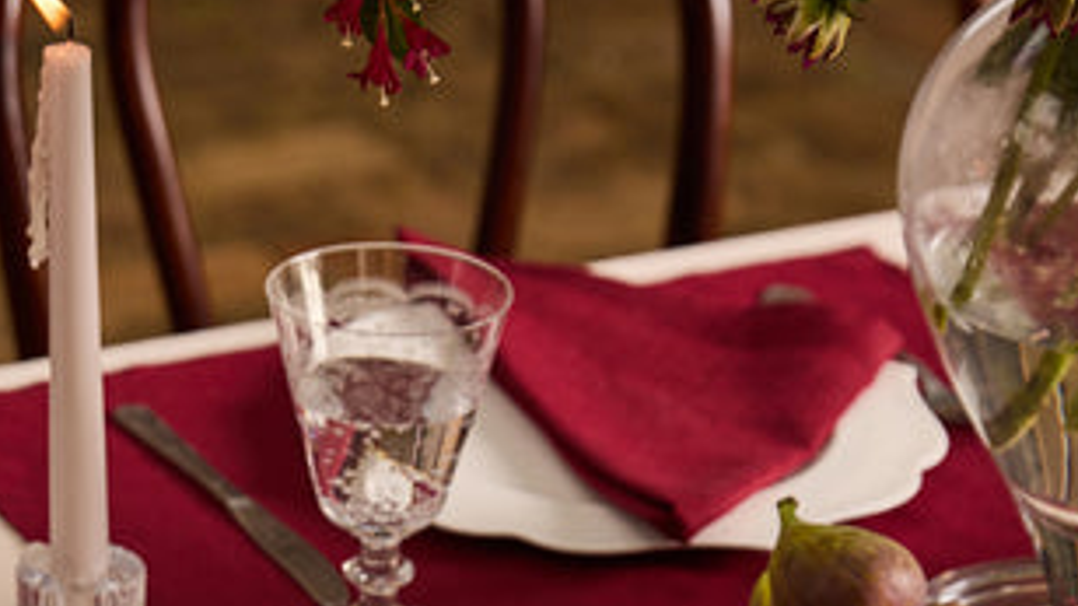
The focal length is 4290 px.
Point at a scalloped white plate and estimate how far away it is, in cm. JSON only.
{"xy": [589, 523], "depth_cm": 179.0}
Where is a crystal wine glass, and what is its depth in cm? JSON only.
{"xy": [383, 439], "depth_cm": 163.9}
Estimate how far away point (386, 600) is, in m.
1.71
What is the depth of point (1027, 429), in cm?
158.6
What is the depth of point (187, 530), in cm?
179.3
